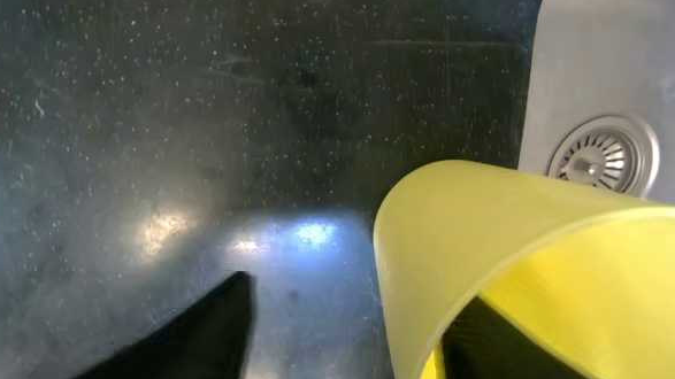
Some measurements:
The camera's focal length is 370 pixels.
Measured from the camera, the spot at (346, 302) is 6.4 inches away.
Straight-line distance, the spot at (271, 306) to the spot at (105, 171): 3.3 inches.
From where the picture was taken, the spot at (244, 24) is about 5.2 inches away.
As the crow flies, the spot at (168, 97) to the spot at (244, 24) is 1.5 inches.
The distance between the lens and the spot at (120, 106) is 5.2 inches.
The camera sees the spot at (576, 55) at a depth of 6.2 inches.
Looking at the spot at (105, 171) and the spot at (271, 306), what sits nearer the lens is the spot at (105, 171).
